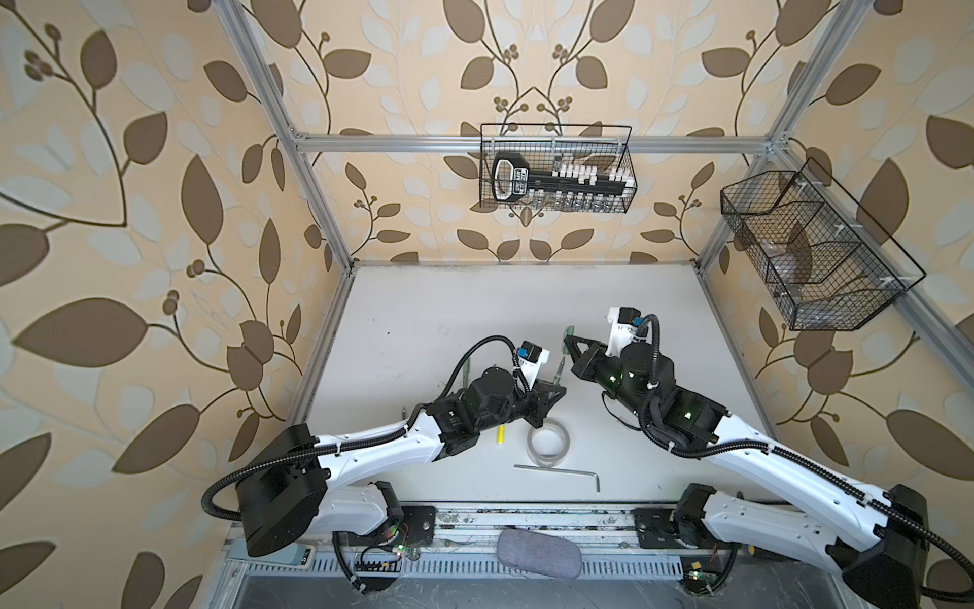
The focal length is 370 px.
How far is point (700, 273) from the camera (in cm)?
123.0
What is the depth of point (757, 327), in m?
1.005
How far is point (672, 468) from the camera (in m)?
0.821
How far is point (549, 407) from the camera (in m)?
0.713
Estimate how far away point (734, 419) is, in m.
0.513
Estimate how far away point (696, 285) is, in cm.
117.0
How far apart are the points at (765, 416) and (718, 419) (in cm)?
58.5
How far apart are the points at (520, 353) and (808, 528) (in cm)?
46.6
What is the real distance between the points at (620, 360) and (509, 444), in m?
0.427
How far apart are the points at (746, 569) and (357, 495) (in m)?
0.730
